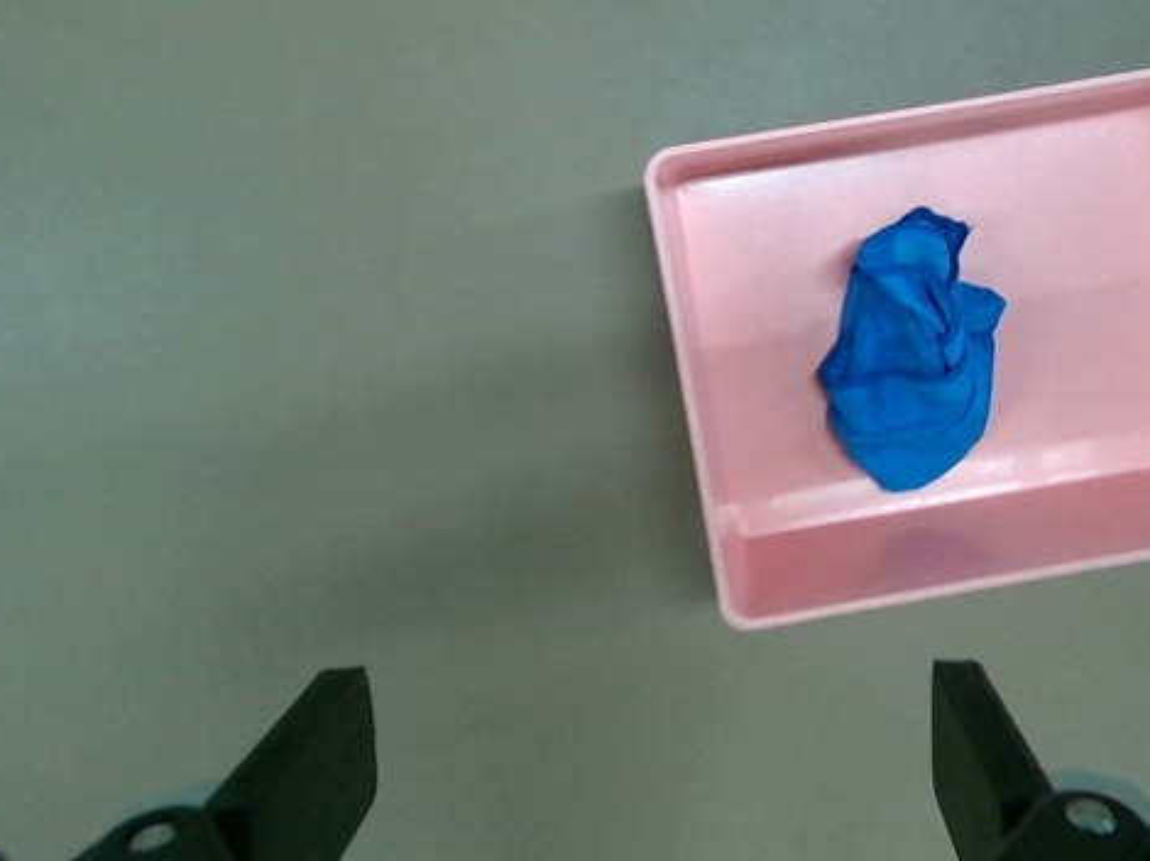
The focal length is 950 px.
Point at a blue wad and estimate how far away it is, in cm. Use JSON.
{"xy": [913, 358], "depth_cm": 53.0}
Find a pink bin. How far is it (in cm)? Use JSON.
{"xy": [1004, 566], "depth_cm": 49.3}
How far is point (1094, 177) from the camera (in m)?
0.543
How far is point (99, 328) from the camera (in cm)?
54.4
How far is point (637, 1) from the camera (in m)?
0.522
